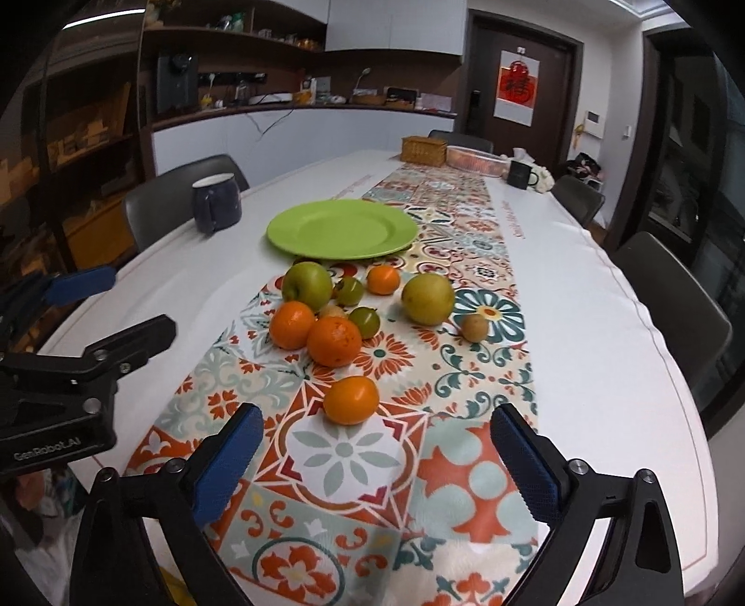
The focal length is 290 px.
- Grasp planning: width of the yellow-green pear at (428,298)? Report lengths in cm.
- Just about 4.9 centimeters.
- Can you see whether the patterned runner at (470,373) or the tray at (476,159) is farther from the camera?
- The tray is deeper.
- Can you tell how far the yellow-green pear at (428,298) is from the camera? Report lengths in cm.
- The depth is 24.7 centimeters.
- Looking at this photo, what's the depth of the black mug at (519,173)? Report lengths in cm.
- Its depth is about 84.3 centimeters.
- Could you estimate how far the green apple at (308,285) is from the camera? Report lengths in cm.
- Roughly 24.6 centimeters.
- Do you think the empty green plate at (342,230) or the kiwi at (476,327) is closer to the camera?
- The kiwi, I think.
